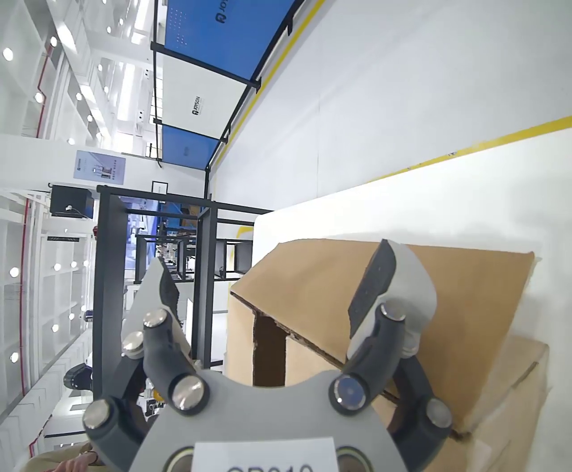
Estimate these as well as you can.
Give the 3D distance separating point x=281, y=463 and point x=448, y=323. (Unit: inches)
about 5.0 in
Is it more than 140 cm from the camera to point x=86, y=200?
yes
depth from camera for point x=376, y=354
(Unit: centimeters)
about 6.3 cm
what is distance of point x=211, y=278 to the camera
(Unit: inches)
about 30.6 in
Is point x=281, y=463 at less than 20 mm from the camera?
no
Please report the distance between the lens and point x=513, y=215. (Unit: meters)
about 0.165 m
